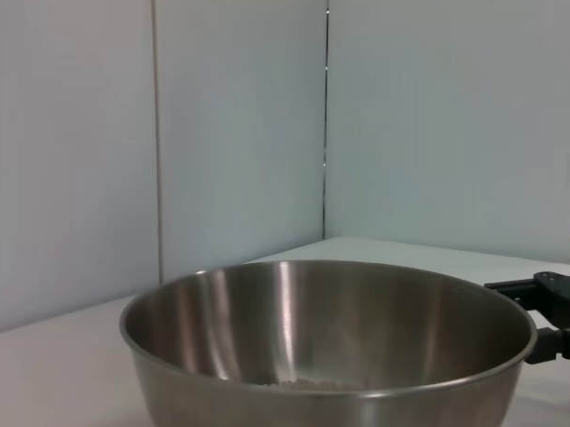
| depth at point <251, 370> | 389 mm. |
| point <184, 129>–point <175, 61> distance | 81 mm. |
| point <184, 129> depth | 697 mm. |
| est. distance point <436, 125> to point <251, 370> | 616 mm. |
